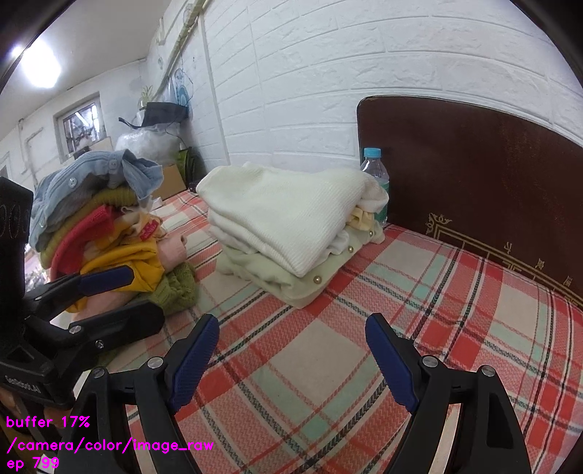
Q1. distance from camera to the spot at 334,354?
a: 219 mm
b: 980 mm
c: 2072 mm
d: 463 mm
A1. a

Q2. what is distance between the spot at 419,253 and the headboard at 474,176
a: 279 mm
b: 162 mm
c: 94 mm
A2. b

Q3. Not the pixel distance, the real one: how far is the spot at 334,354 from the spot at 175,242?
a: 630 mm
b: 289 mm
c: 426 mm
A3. b

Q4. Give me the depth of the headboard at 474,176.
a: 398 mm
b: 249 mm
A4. b

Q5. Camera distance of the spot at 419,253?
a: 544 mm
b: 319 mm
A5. b

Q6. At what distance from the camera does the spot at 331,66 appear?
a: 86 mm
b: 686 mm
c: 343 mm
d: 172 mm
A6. c

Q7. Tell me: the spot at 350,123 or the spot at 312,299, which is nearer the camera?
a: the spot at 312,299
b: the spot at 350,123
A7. a

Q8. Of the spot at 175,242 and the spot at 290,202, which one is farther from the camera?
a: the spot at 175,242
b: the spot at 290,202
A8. a

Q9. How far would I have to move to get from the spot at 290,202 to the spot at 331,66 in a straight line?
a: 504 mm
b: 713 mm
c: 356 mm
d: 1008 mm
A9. c

